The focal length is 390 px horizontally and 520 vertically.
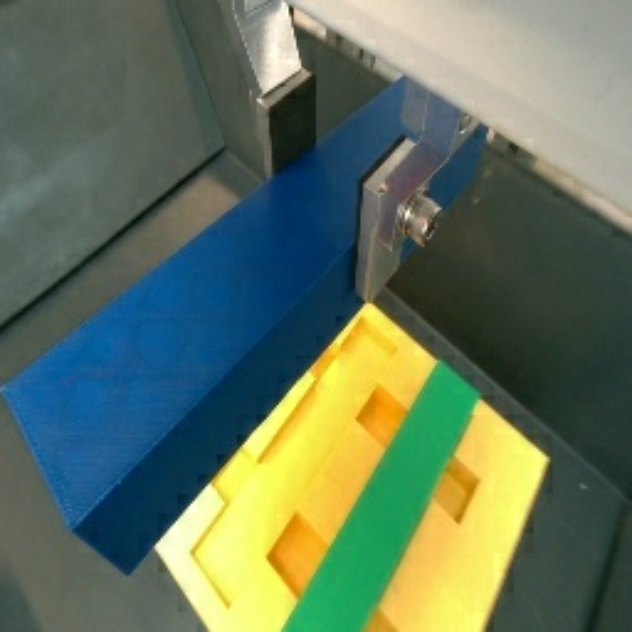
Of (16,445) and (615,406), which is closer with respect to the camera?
(615,406)

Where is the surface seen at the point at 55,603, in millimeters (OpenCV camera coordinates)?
(-195, 166, 293)

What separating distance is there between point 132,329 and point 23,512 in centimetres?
30.5

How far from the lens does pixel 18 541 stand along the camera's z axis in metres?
0.31

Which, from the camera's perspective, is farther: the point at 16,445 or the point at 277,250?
the point at 16,445

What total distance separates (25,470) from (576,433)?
494mm

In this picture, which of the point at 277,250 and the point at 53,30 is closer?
the point at 277,250

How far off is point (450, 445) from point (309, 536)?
0.12 meters

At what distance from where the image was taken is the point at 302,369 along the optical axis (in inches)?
5.38

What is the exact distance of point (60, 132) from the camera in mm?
422

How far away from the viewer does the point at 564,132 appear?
59 mm

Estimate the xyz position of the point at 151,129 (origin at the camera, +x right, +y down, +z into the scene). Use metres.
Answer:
(-0.195, -0.173, 0.475)

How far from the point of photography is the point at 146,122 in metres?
0.47

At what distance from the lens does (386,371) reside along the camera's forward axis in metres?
0.33

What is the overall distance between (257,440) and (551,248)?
25.7cm

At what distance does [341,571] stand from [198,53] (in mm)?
476

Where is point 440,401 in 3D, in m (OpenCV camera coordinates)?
(0.099, 0.048, 0.288)

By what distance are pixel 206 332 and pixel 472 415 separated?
264 millimetres

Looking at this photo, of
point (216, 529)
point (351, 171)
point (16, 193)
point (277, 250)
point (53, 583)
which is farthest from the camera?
point (16, 193)

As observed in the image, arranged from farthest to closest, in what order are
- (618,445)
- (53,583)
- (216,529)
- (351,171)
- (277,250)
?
1. (618,445)
2. (53,583)
3. (216,529)
4. (351,171)
5. (277,250)

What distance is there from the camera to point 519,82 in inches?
2.38

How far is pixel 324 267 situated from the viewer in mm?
127

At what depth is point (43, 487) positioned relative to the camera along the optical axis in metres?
0.33
